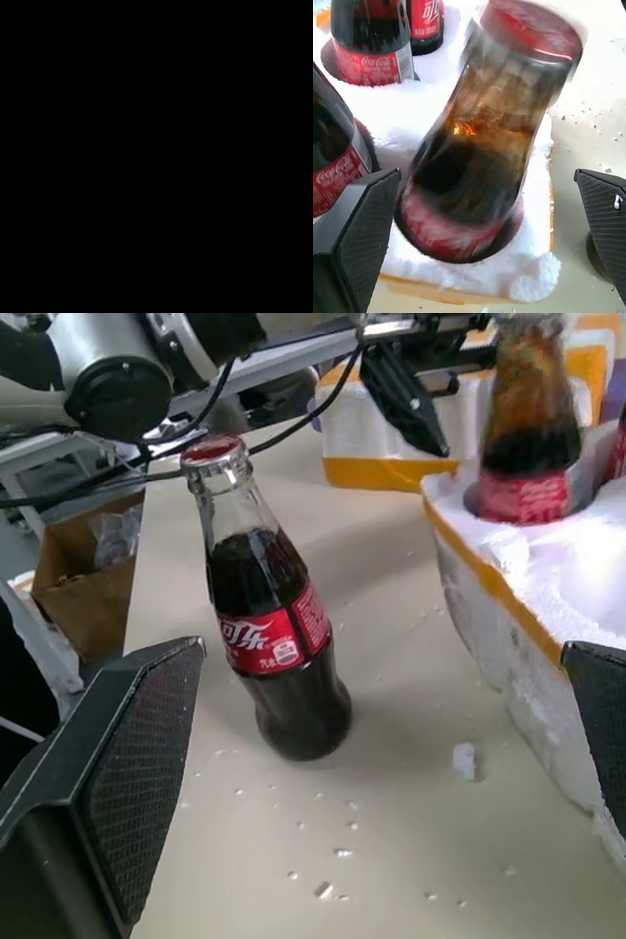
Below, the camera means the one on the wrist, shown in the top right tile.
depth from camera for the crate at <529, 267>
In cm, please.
11.4
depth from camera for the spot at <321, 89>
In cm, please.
9.6
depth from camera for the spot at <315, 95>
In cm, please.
9.3
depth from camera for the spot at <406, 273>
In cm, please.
9.8
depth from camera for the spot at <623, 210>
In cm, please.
7.3
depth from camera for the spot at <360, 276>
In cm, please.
6.5
